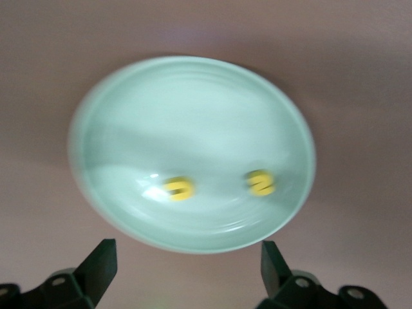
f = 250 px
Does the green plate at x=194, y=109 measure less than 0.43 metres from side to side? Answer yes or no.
Yes.
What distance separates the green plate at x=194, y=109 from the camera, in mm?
199 millimetres, roughly.
